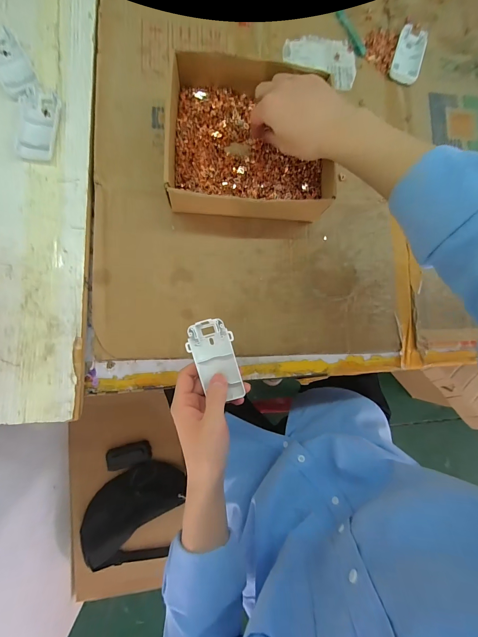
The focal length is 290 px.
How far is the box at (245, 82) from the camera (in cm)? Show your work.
Opposite edges: (164, 164), (335, 165)
Real size: about 22.7 cm
Size in the image = sqrt((335 - 164)^2 + (165 - 164)^2) = 171 px
Distance from the camera = focal length * real size / size in the image = 290 * 22.7 / 171 = 38.5 cm
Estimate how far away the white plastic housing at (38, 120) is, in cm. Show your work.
Opposite edges: (40, 89), (31, 162)
Real size: about 9.8 cm
Size in the image = sqrt((40 - 31)^2 + (162 - 89)^2) = 74 px
Distance from the camera = focal length * real size / size in the image = 290 * 9.8 / 74 = 38.4 cm
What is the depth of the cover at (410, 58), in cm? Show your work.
Opposite edges: (413, 26), (396, 82)
Real size: about 9.4 cm
Size in the image = sqrt((413 - 396)^2 + (82 - 26)^2) = 59 px
Distance from the camera = focal length * real size / size in the image = 290 * 9.4 / 59 = 46.2 cm
